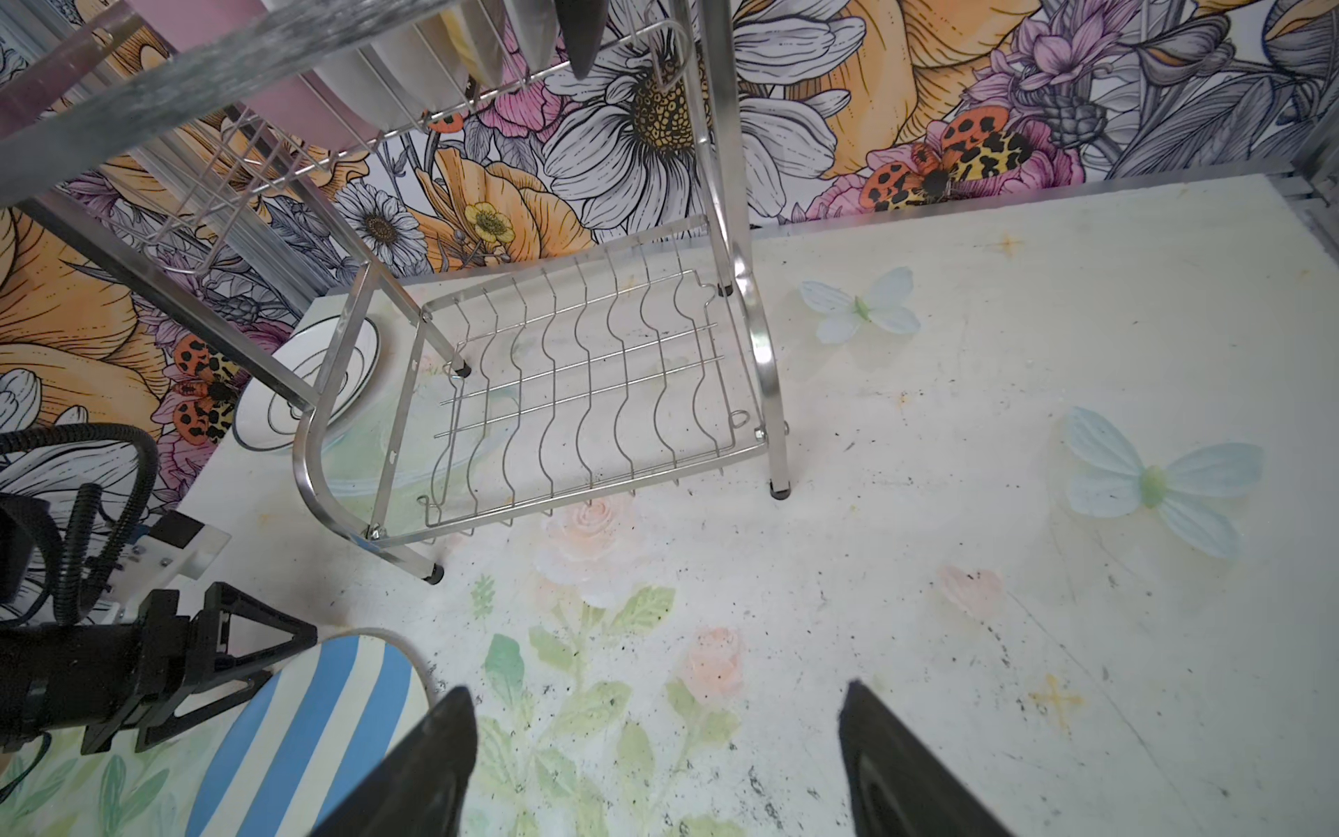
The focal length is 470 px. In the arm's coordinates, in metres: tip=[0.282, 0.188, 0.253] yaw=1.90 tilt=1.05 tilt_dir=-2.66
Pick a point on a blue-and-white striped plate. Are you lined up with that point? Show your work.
Blue-and-white striped plate: pixel (341, 704)
Where the gripper would land if it went straight down: (759, 742)
Gap right in the picture ≈ -0.322 m
Gap up in the picture ≈ 0.021 m
Picture right, in the arm's axes = (cos(yaw), sin(yaw)) = (cos(1.90), sin(1.90)) = (-0.323, 0.946)
Picture up, in the arm's axes = (-sin(yaw), cos(yaw)) = (-0.946, -0.323)
Move = gap right × picture right + gap up × picture up = -0.322 × (-0.323, 0.946) + 0.021 × (-0.946, -0.323) = (0.084, -0.311) m
New position = tip + move = (0.282, 0.188) + (0.084, -0.311) = (0.366, -0.123) m
Length of the move = √(0.084² + (-0.311)²) = 0.322 m
Lined up (within 0.02 m)? 0.322 ≥ 0.02, so no
